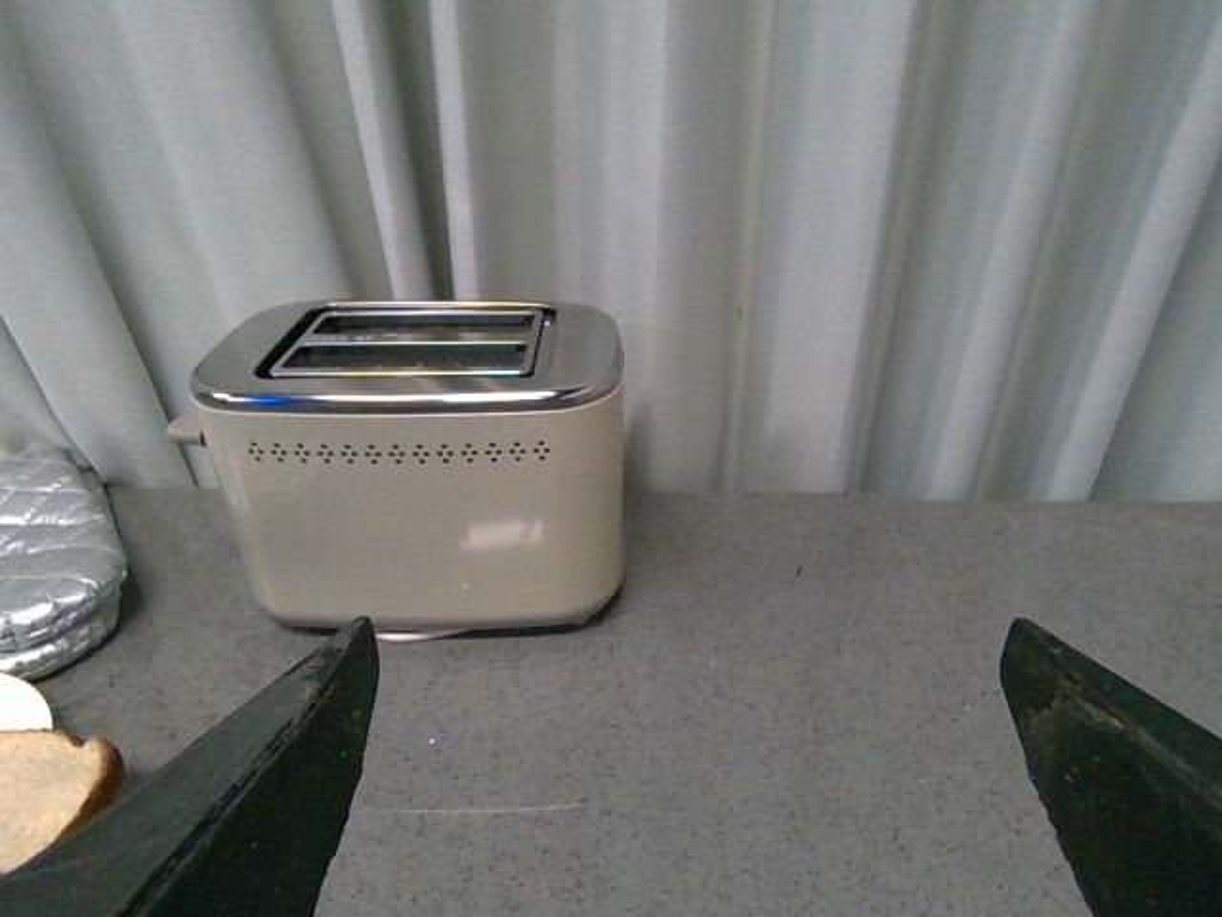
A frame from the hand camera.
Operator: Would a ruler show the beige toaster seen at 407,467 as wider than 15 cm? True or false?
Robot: True.
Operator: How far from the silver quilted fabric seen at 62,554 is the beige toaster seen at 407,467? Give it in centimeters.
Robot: 28.5 cm.
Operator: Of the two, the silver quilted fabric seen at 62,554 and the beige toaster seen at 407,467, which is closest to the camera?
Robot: The beige toaster.
